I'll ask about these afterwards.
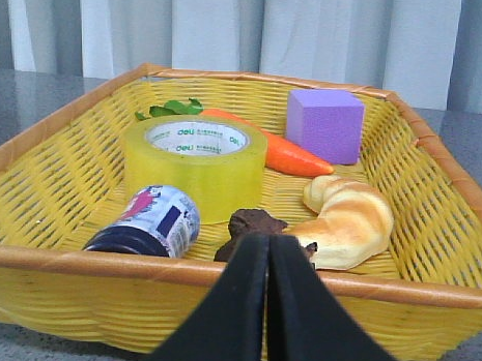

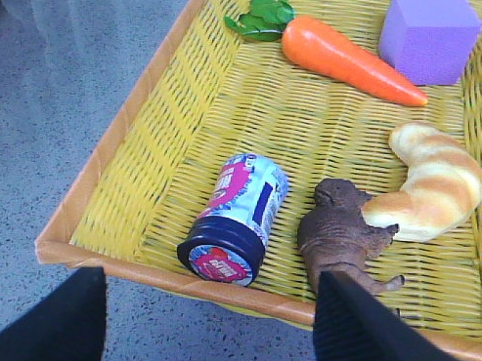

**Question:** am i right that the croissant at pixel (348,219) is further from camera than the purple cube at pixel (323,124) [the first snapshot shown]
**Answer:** No.

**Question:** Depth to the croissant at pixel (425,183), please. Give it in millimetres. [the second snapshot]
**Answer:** The croissant at pixel (425,183) sits about 326 mm away.

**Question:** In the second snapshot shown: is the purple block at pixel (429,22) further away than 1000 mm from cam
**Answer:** No.

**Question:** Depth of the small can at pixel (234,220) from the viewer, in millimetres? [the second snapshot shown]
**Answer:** It's roughly 278 mm from the lens.

